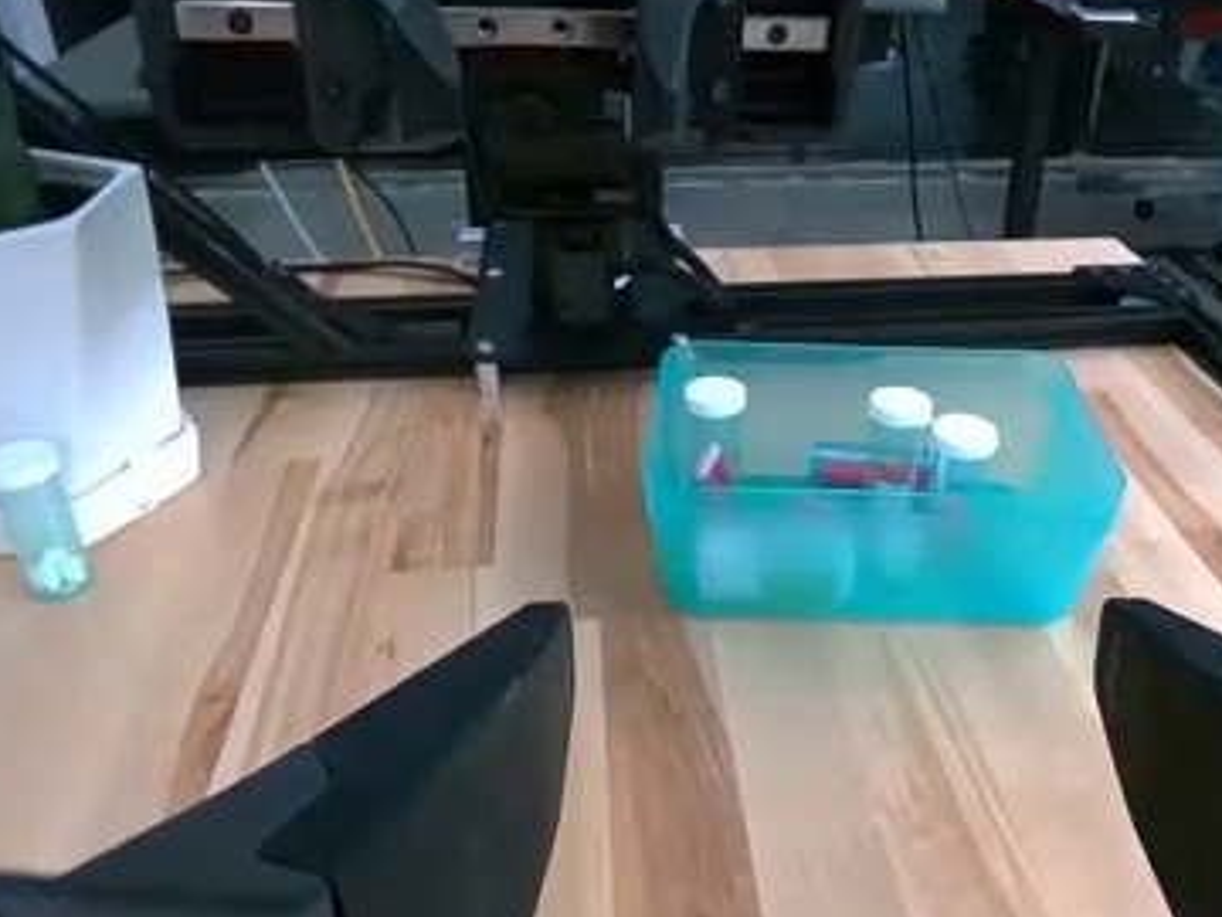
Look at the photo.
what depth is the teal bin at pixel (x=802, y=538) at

41.4 cm

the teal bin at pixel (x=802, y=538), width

17.8 cm

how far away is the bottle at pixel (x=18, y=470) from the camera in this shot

40.1 cm

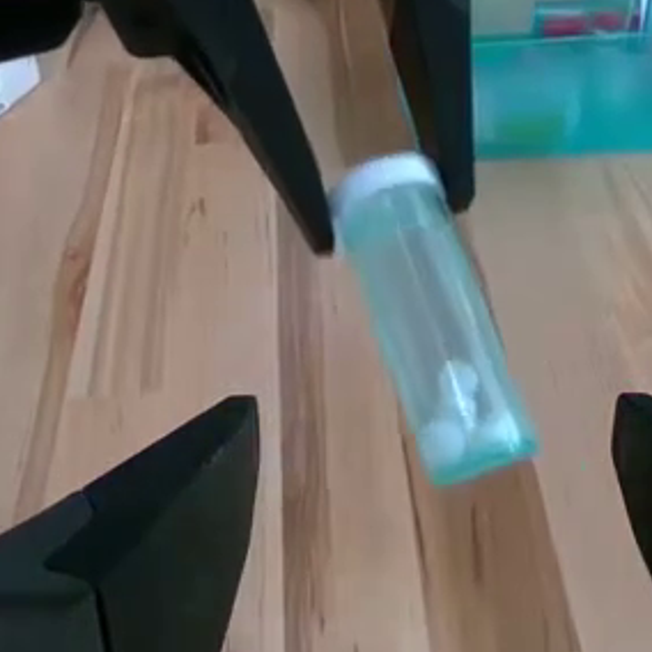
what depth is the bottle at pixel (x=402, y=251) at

14.6 cm

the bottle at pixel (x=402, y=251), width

2.1 cm

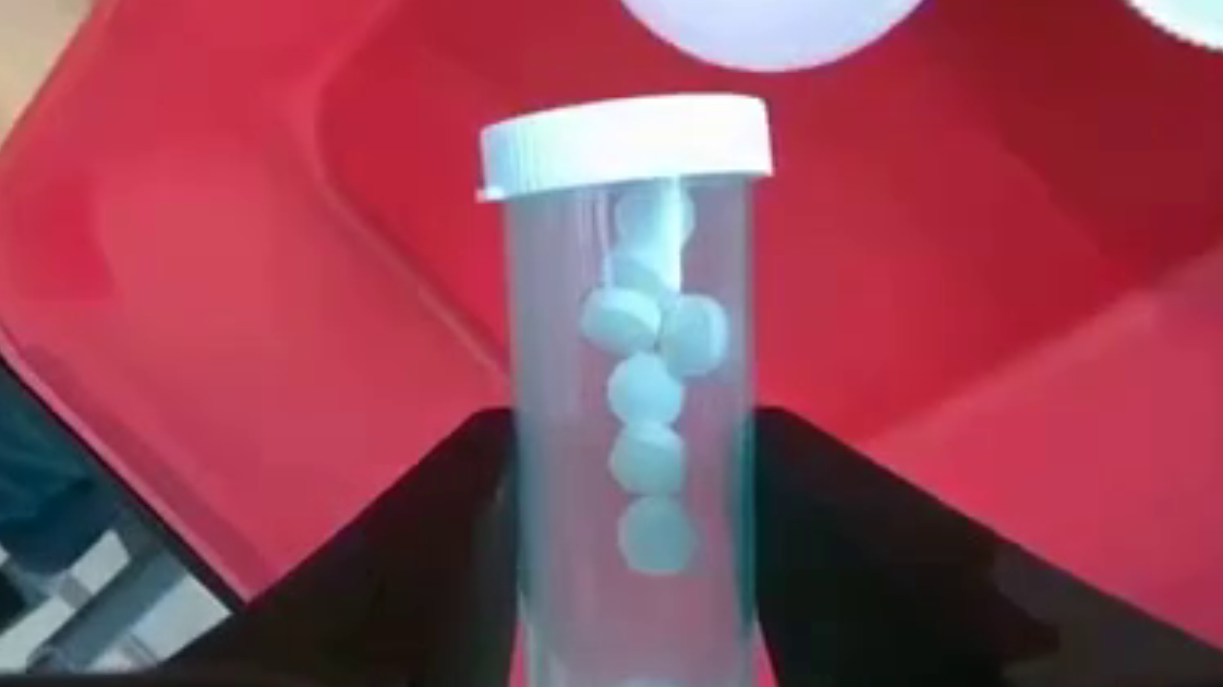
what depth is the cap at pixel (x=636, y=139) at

9.0 cm

